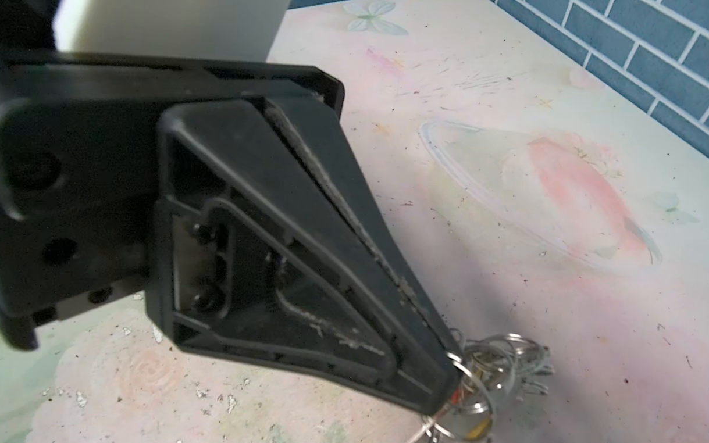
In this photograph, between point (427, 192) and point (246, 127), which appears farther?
point (427, 192)

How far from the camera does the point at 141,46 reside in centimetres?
9.7

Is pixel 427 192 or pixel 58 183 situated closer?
pixel 58 183

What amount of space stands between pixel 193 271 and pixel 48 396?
0.826ft

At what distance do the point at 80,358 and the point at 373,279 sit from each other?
0.287m

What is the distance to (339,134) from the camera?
10.1cm

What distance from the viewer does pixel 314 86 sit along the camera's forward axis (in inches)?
5.14

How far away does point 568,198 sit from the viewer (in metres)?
0.375

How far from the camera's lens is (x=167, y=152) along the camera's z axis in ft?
0.262

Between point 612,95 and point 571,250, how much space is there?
28.3 cm

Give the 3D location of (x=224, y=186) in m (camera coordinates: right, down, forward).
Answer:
(-0.024, -0.006, 0.082)

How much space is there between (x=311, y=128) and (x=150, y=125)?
0.031 meters

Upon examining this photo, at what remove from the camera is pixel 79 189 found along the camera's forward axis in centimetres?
7.6

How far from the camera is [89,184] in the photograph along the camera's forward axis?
77mm

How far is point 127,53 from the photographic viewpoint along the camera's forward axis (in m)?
0.097

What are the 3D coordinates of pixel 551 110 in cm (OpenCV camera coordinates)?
(24.7, -12.9, 47.1)

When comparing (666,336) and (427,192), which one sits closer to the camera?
(666,336)
